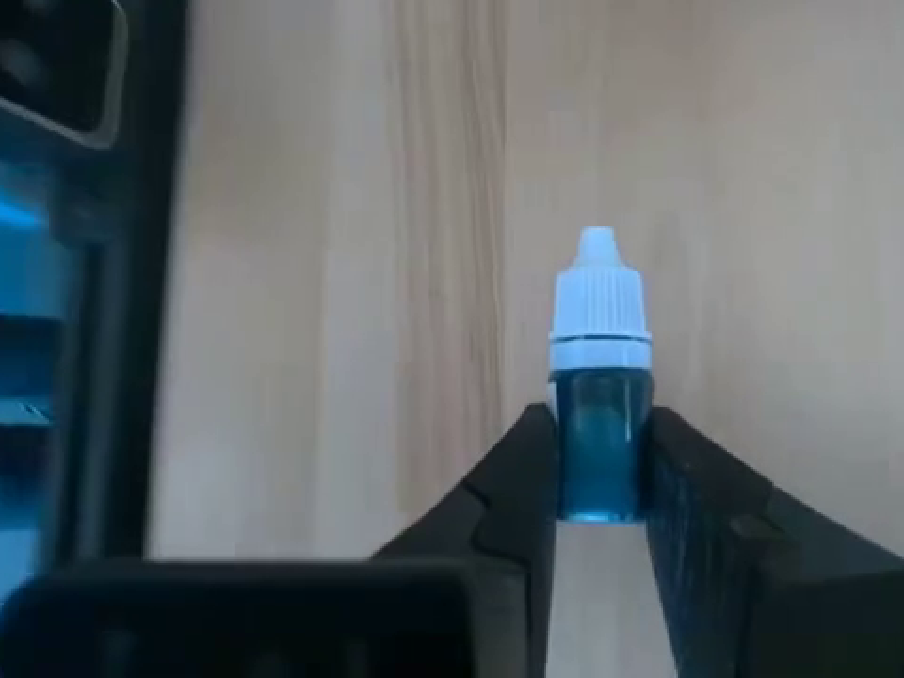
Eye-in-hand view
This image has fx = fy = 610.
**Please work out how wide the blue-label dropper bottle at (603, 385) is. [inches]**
Something like 0.6 inches.

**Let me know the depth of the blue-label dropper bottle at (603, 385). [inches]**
Somewhere near 3.9 inches.

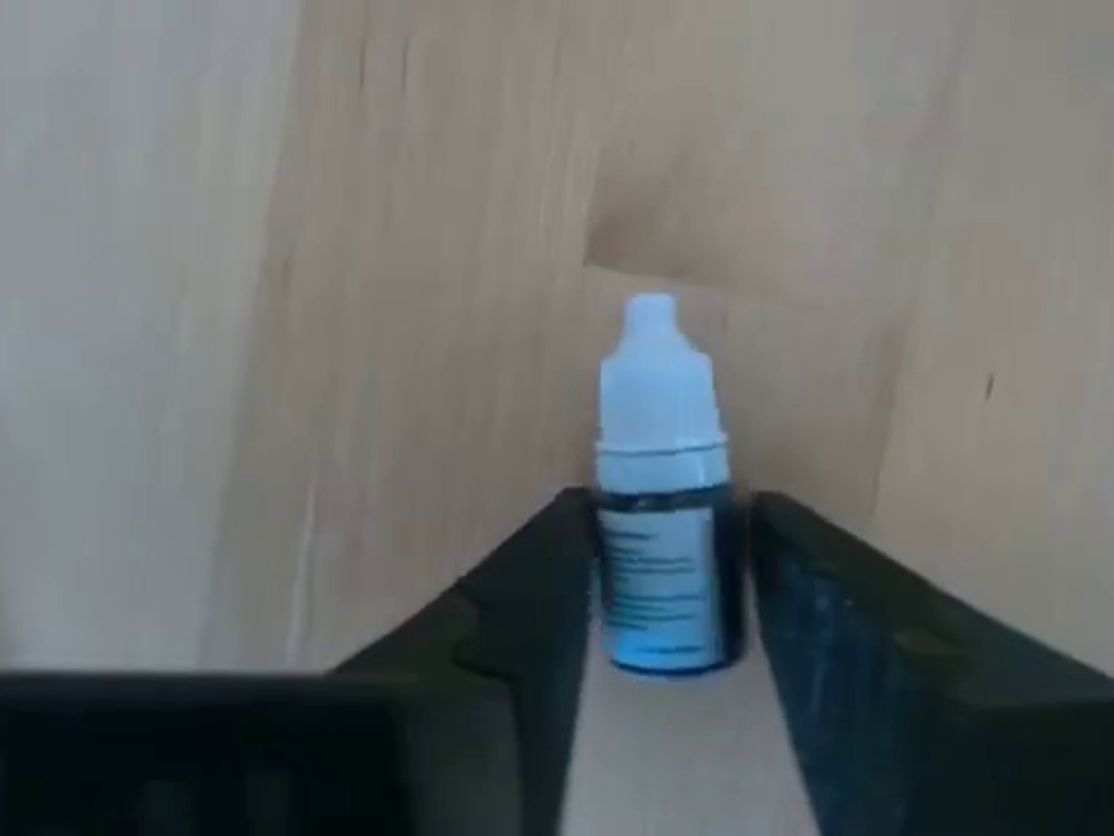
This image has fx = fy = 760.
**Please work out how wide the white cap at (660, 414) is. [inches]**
Something like 0.5 inches.

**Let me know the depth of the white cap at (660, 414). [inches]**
Somewhere near 3.6 inches.

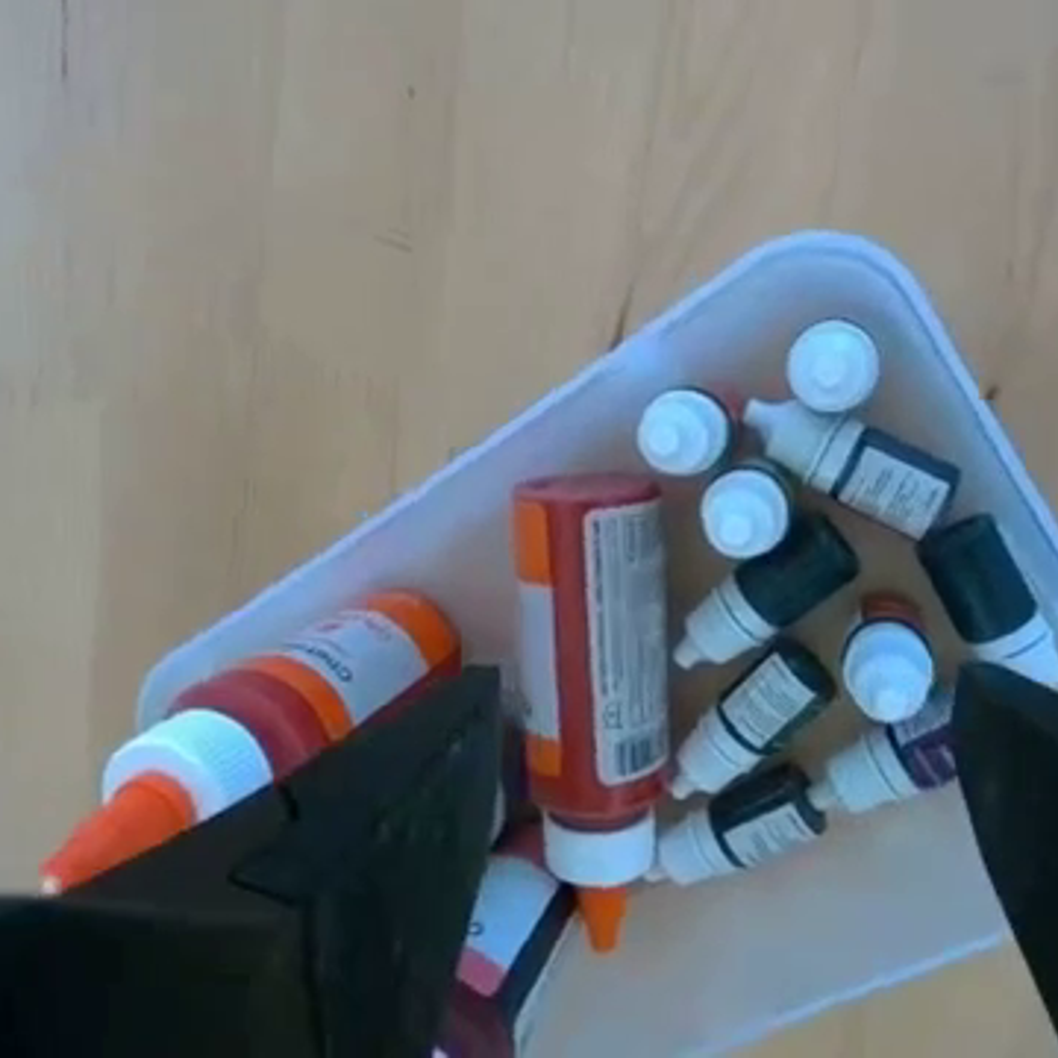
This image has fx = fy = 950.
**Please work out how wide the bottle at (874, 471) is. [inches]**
Something like 0.6 inches.

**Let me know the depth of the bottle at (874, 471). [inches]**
Somewhere near 8.0 inches.

